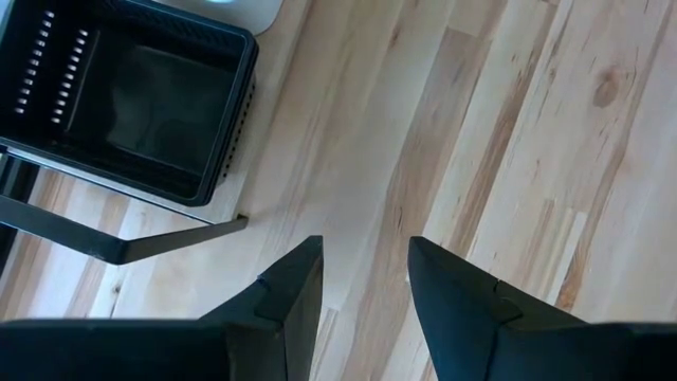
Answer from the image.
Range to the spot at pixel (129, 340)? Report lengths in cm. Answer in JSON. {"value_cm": 3.4}
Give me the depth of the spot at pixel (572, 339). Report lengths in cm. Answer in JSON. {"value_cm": 4.3}
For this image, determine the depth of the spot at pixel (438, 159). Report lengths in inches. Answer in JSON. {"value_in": 12.2}
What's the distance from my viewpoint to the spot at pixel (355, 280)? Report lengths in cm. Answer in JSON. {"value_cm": 31.2}
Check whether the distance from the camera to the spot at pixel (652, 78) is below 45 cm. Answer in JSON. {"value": true}
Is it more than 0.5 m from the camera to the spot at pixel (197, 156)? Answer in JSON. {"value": false}
